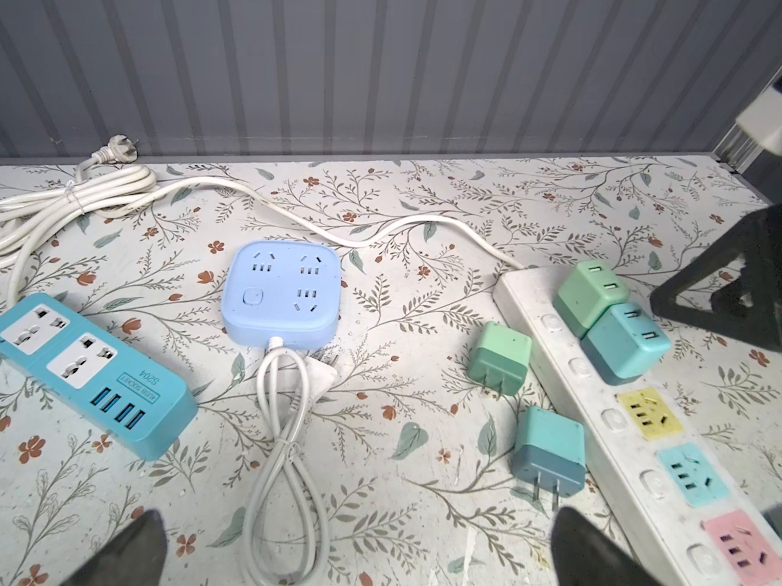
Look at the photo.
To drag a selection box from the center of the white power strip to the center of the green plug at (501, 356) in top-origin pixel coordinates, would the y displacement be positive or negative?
negative
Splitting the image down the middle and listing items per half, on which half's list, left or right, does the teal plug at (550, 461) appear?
right
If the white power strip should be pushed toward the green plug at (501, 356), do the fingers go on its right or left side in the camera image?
right
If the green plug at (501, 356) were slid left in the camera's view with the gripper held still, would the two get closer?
yes
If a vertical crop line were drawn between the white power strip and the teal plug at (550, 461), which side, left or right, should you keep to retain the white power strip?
right
